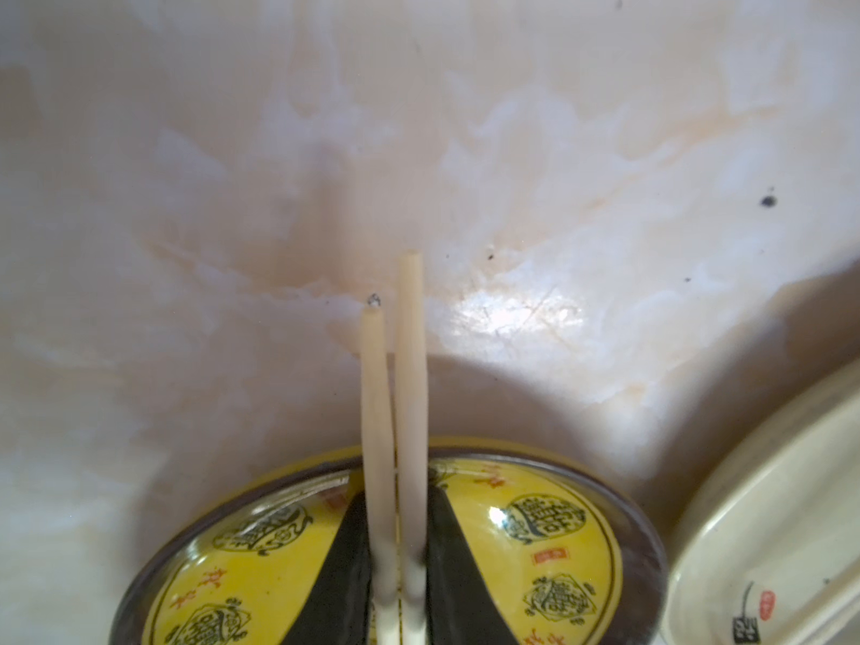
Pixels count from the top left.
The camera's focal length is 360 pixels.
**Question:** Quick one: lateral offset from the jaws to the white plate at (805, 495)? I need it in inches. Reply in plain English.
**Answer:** The off-center distance of the white plate from the gripper centerline is 5.3 in right.

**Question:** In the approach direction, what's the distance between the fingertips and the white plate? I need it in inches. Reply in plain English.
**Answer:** The approach depth from the fingertips to the white plate is about 0.7 in.

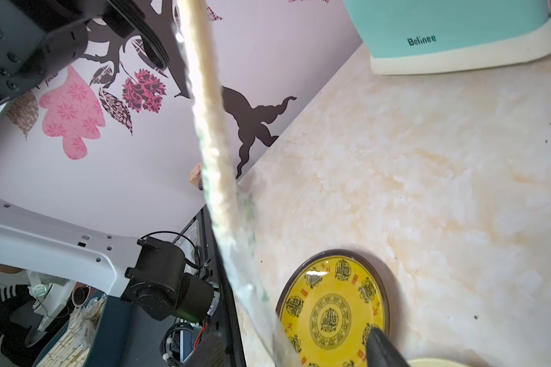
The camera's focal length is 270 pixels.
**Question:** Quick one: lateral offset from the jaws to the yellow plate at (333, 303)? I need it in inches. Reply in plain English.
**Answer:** The off-center distance of the yellow plate at (333, 303) from the gripper centerline is 1.7 in right.

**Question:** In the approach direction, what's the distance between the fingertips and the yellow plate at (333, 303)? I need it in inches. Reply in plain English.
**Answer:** The approach depth from the fingertips to the yellow plate at (333, 303) is about 6.4 in.

